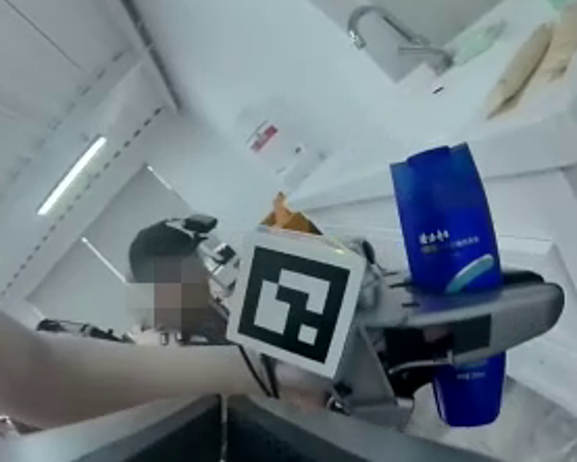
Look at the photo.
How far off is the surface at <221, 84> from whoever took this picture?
2.38m.

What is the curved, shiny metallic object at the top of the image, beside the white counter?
It is a faucet.

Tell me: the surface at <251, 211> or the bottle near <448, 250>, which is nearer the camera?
The bottle near <448, 250>.

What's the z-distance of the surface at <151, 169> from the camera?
4.54m.

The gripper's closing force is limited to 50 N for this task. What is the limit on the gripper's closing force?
50 N.

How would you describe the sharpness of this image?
Somewhat soft and blurry.

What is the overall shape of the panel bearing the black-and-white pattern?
Approximately square.

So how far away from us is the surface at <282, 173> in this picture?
2.02m.

